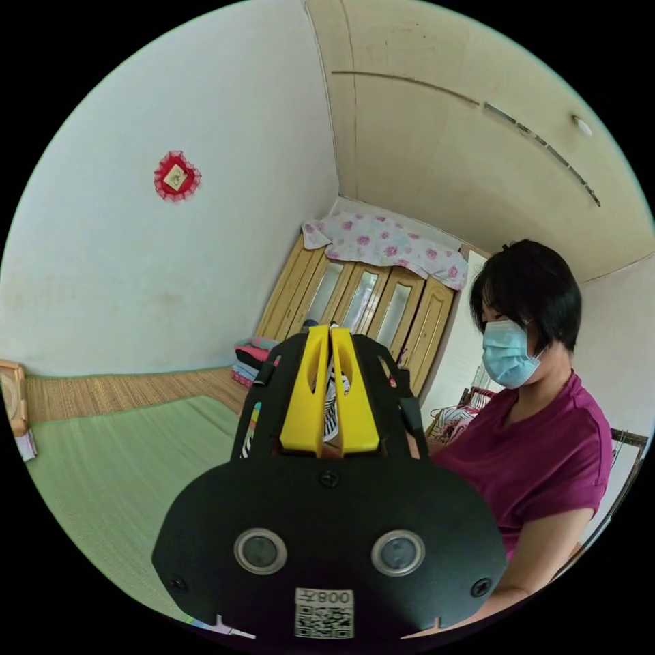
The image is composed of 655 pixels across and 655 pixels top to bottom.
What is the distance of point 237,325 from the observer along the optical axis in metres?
2.333

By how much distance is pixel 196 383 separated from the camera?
1.747m

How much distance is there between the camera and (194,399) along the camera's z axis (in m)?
1.494

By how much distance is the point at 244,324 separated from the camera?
97.57 inches

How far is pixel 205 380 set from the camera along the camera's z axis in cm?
191.6

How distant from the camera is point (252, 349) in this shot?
7.521ft

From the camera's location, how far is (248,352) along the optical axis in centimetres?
226.0

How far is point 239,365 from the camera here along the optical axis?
7.409 ft

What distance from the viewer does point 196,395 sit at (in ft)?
5.172

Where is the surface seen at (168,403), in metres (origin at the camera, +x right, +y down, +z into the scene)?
(-1.365, 0.574, 1.215)
